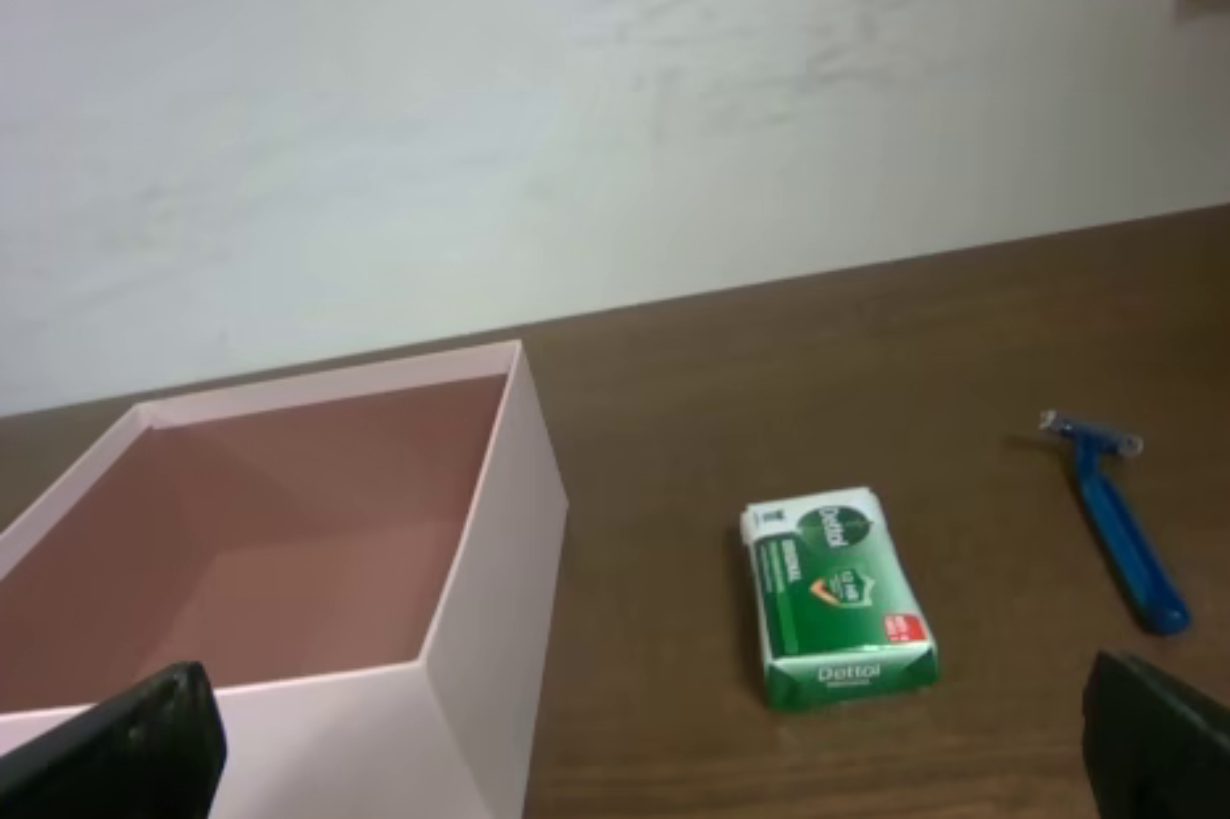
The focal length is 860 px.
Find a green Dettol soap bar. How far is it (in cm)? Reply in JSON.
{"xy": [844, 630], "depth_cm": 28.9}
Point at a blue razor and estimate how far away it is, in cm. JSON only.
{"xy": [1096, 438], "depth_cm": 37.5}
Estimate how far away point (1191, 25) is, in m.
0.54
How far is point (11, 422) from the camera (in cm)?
67.5
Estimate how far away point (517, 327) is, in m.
0.64
